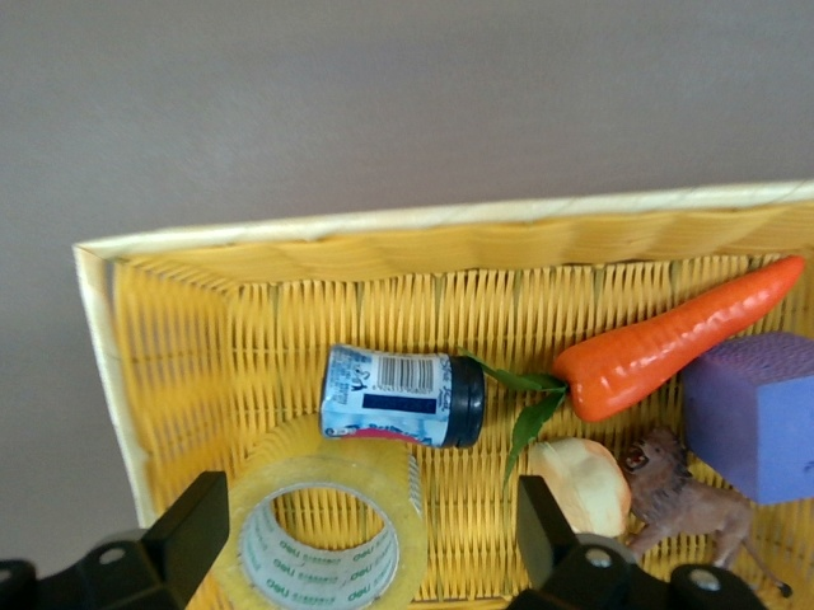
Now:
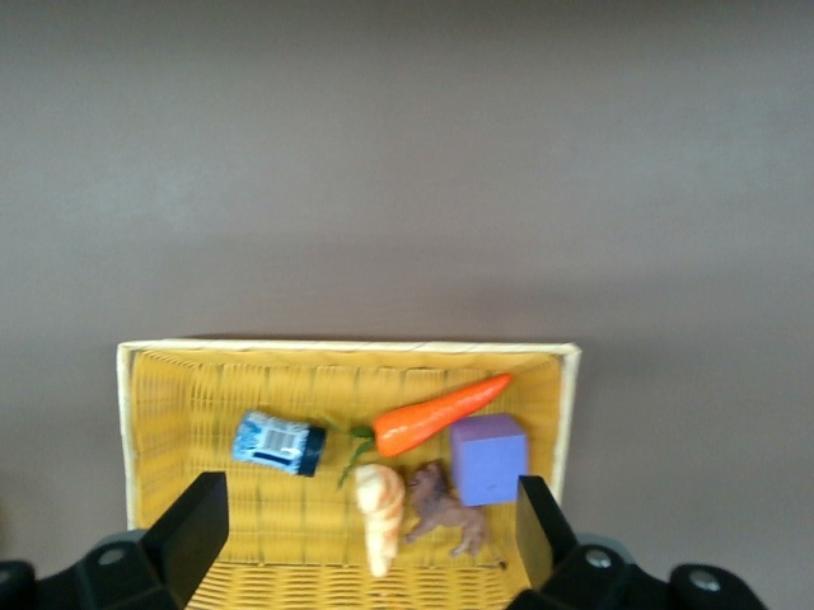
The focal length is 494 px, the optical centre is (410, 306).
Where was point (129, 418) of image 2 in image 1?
[121, 392]
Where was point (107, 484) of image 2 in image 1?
[118, 498]
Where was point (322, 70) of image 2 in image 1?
out of view
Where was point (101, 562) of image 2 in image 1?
on the gripper
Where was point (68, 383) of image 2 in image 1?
[27, 340]
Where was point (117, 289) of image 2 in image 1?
[80, 166]
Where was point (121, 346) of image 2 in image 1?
[80, 250]
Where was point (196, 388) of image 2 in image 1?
[238, 330]
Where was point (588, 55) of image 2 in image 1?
out of view
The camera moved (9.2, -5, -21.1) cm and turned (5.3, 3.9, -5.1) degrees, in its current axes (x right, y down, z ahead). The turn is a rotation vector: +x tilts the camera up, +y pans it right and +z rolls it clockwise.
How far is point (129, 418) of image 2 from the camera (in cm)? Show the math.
Match in image 1: (121, 392)
Lens distortion: small
Without the rotation = (121, 392) rotated by (-5.3, -3.9, 5.1) degrees = (59, 415)
Disparity in x = 59 - 129 = -70 px
Pixels from centre = 59 - 410 = -351 px
Depth = (focal length · move right - pixels from centre · move ahead) / disparity = (494 · 9.2 - (-351) · (-21.1)) / (-70) = (4544.8 - 7406.1) / (-70) = -2861.3 / (-70) = 40.9 cm
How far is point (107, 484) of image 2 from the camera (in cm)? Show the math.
Match in image 1: (118, 498)
Lens distortion: small
Without the rotation = (118, 498) rotated by (-5.3, -3.9, 5.1) degrees = (38, 532)
Disparity in x = 38 - 107 = -69 px
Pixels from centre = 38 - 410 = -372 px
Depth = (focal length · move right - pixels from centre · move ahead) / disparity = (494 · 9.2 - (-372) · (-21.1)) / (-69) = (4544.8 - 7849.2) / (-69) = -3304.4 / (-69) = 47.9 cm
